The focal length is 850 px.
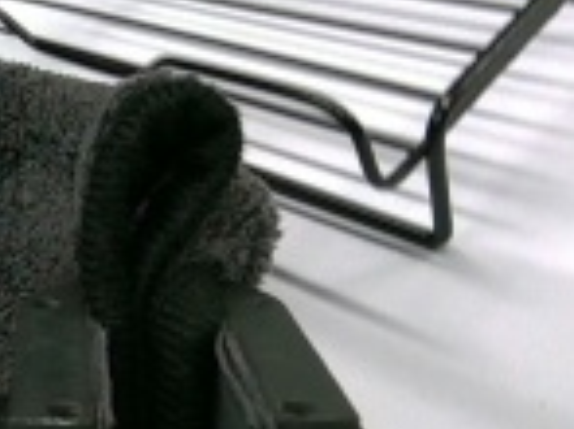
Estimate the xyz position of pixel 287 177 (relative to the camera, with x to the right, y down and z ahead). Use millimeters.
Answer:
(-1, -11, 258)

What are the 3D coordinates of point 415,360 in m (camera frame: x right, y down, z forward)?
(0.029, 0.034, 0.207)

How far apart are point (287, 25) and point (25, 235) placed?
0.685 feet

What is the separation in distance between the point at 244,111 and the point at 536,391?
5.37 inches

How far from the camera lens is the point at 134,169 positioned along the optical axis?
3.89 inches

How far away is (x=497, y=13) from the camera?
29.8cm

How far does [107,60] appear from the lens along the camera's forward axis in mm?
331

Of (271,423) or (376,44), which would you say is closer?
(271,423)

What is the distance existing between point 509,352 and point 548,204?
0.155 feet

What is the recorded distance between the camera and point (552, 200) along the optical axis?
236 mm

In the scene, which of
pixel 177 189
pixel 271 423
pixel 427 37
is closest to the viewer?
pixel 271 423

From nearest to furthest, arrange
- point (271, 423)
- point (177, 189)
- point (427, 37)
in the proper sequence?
point (271, 423)
point (177, 189)
point (427, 37)

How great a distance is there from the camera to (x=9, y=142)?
13.6 cm

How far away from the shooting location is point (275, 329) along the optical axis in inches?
3.76

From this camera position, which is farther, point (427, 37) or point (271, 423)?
point (427, 37)

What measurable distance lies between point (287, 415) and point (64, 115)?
70mm

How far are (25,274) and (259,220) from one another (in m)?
0.04

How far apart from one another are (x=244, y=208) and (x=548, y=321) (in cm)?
11.8

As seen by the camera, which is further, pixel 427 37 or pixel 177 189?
pixel 427 37

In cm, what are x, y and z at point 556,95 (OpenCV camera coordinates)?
(7.1, -3.2, 26.4)

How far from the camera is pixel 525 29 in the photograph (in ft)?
0.72

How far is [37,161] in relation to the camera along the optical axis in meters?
0.13

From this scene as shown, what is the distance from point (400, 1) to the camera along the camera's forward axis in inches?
12.41
